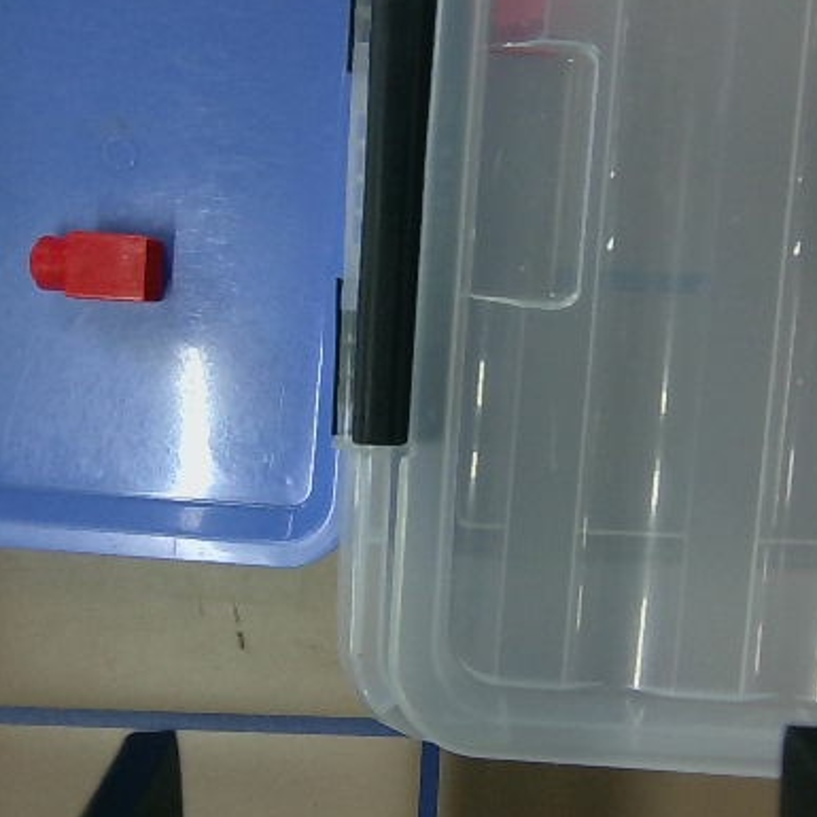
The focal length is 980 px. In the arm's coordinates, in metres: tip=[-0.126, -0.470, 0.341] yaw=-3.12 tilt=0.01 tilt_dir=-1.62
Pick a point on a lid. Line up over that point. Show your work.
Lid: at (62, 54)
Spot straight below the gripper: (447, 507)
Error right in the image: about -0.181 m
Error up in the image: about 0.192 m
Image right, in the arm's axes = (cos(yaw), sin(yaw)) = (cos(-3.12), sin(-3.12)) = (-1.000, -0.022)
Image up, in the arm's axes = (-sin(yaw), cos(yaw)) = (0.022, -1.000)
Move = error right * image right + error up * image up = -0.181 * (-1.000, -0.022) + 0.192 * (0.022, -1.000) = (0.185, -0.188) m
New position = tip + move = (-0.126, -0.470) + (0.185, -0.188) = (0.059, -0.658) m
Length of the move = sqrt(0.185^2 + (-0.188)^2) = 0.264 m
Lined up to begin with (within 0.02 m)? 0.264 >= 0.02, so no
